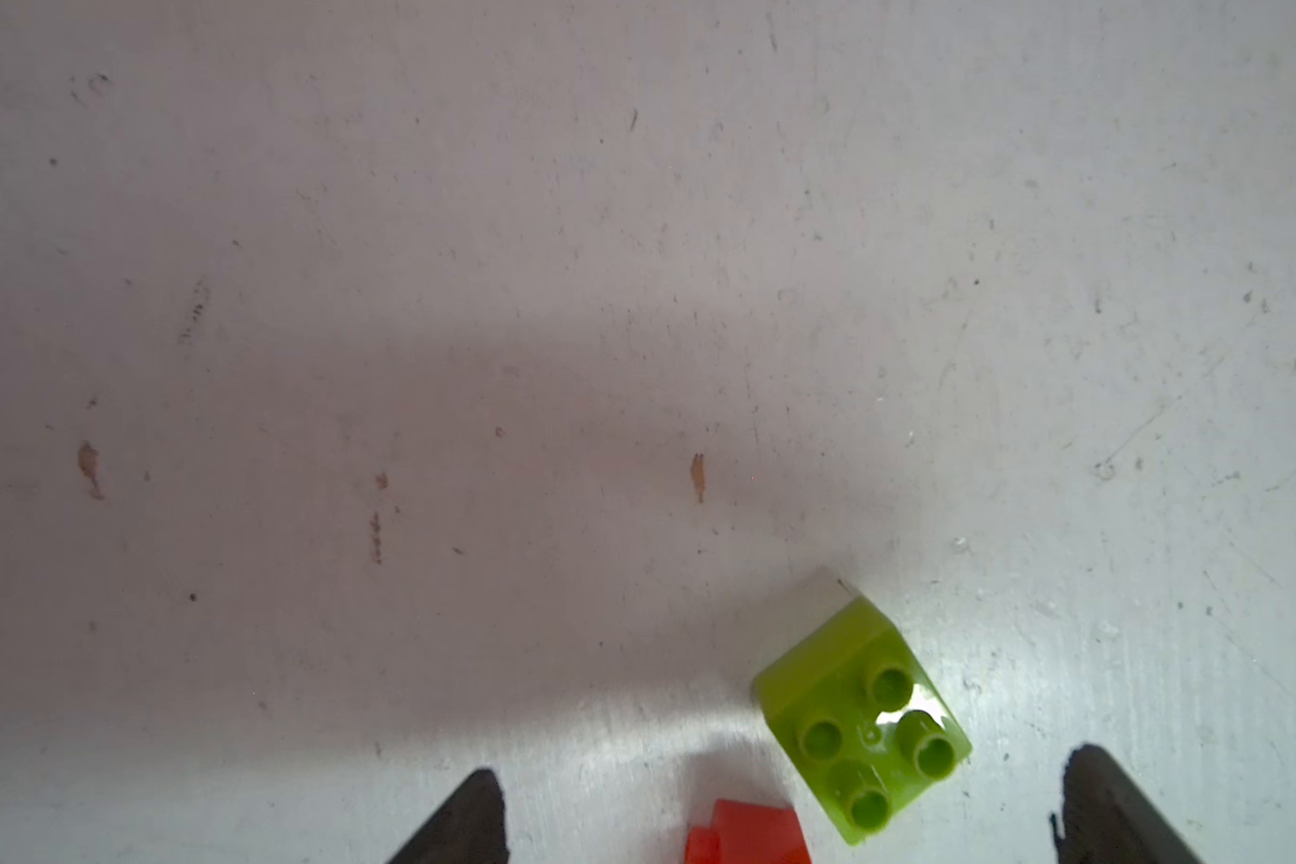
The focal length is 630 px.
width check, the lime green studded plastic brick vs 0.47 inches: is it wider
yes
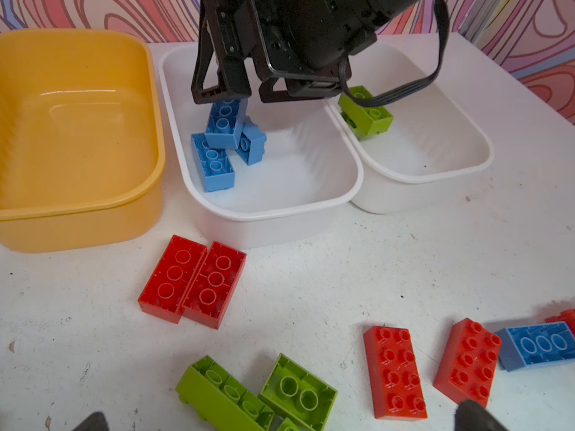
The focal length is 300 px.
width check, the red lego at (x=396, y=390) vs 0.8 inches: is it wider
yes
